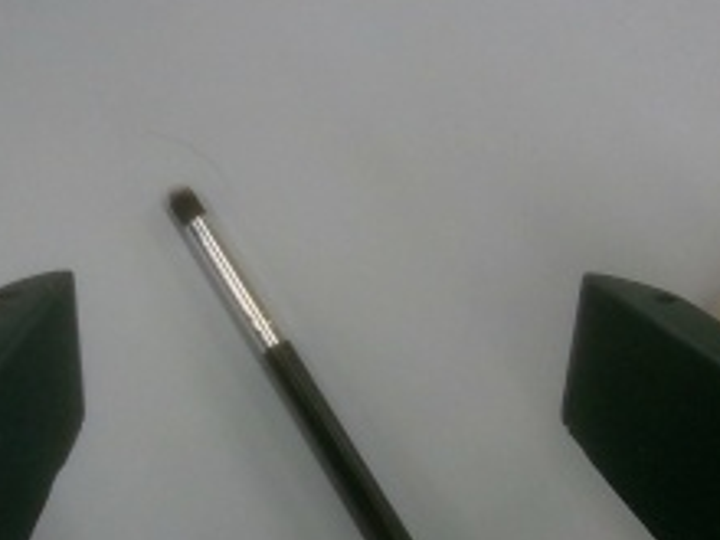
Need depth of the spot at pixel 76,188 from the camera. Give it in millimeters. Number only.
185
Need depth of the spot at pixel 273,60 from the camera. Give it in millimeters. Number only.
212
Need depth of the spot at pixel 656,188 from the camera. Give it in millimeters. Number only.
219
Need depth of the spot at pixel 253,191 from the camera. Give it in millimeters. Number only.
194
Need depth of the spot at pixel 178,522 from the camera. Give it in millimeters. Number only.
158
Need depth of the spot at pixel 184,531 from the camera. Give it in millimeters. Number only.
158
